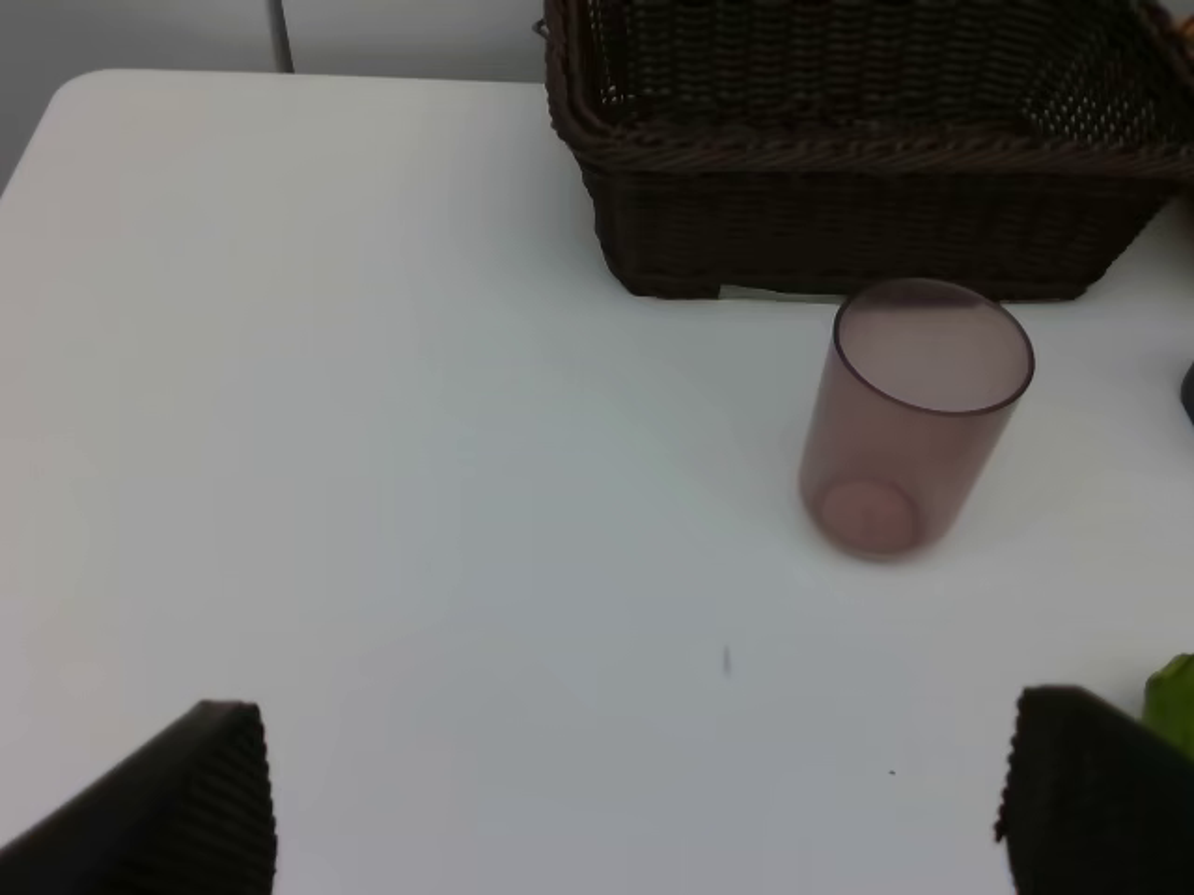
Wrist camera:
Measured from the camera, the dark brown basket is 45.7 centimeters away.
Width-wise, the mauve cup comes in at 6.6 centimeters.
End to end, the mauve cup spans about 10.6 centimeters.
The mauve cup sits 37.6 centimeters from the camera.
